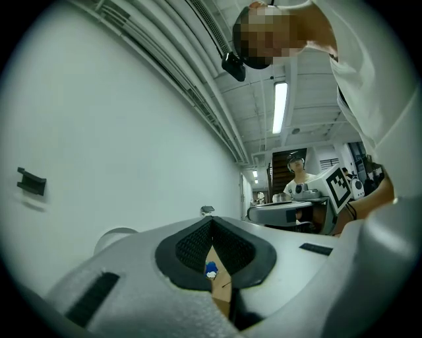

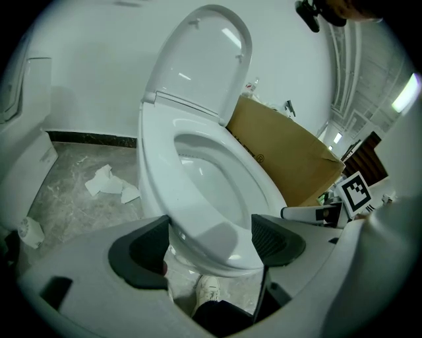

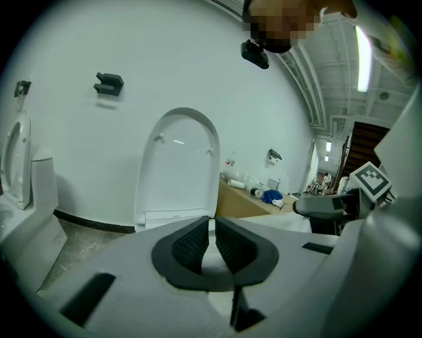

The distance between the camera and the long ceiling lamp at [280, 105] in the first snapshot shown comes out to 3.9ft.
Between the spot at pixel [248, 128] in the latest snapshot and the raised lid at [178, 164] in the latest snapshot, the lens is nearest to the raised lid at [178, 164] in the latest snapshot.
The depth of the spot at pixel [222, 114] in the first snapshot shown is 5.4ft.
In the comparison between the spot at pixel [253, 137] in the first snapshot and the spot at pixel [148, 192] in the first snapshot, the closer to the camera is the spot at pixel [148, 192] in the first snapshot.
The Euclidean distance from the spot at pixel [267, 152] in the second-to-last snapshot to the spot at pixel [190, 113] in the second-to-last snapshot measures 1.1ft.
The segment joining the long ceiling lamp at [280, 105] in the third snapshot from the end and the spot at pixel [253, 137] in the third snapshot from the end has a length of 4.3ft.
